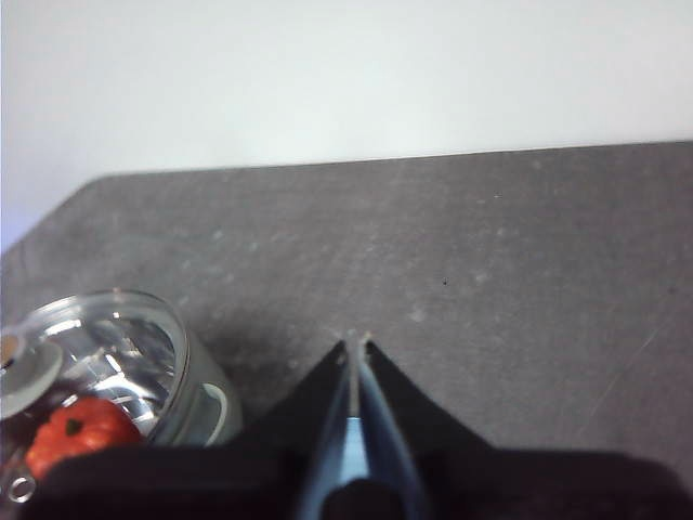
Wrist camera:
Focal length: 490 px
measured depth of the orange pumpkin at (x=81, y=428) (m) = 0.386
closer to camera (the spot at pixel (x=607, y=411) vs the spot at pixel (x=580, y=158)) = spot at pixel (x=607, y=411)
the spot at pixel (x=113, y=276) depth value (m) = 0.728
measured depth of the spot at pixel (x=123, y=369) (m) = 0.483
the spot at pixel (x=669, y=46) depth from viewpoint (m) = 0.602
the spot at pixel (x=628, y=384) depth (m) = 0.426
